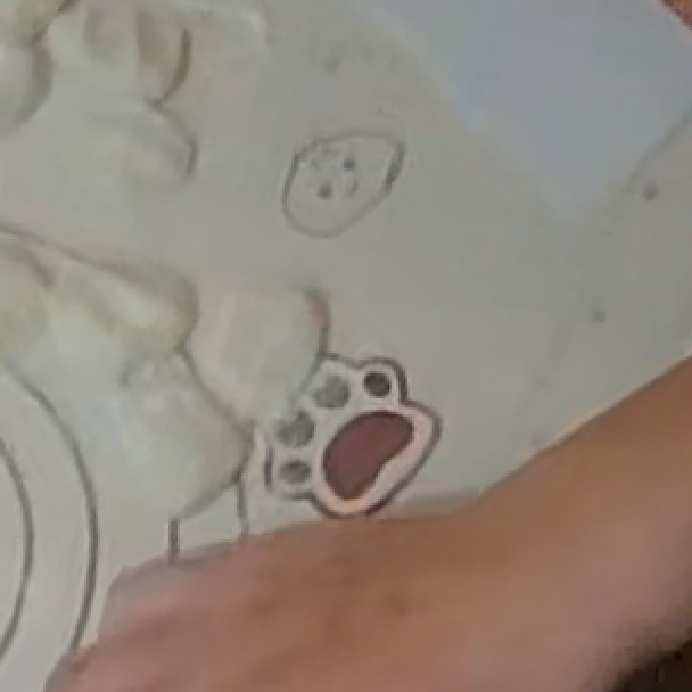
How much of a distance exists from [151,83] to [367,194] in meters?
0.080

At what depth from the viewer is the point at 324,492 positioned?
471 mm

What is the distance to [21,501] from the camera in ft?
1.548

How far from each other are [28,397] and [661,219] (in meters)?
0.195

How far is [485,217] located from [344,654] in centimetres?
18.8

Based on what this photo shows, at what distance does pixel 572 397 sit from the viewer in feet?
1.582

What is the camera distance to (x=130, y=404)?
47.8 cm

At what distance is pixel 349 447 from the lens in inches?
18.75

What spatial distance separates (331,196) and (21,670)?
169 millimetres

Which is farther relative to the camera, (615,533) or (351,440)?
(351,440)

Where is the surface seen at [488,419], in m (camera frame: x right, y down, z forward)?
(0.040, 0.021, 0.480)

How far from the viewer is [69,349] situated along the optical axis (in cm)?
49.2

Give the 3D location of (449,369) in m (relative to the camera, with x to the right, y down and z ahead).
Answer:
(0.030, 0.007, 0.489)

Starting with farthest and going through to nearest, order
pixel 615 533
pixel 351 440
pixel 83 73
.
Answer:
pixel 83 73
pixel 351 440
pixel 615 533

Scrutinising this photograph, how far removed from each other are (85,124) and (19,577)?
15.0 cm

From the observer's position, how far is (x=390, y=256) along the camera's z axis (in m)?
0.514

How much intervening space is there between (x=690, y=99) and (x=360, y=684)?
0.250 meters

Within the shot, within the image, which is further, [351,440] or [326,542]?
[351,440]

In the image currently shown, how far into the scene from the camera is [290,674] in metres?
0.372

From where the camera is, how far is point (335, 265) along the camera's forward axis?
1.673 ft

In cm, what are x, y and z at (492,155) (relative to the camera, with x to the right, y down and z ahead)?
(4.6, -6.0, 53.3)

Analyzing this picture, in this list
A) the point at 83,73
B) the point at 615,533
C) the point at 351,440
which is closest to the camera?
the point at 615,533
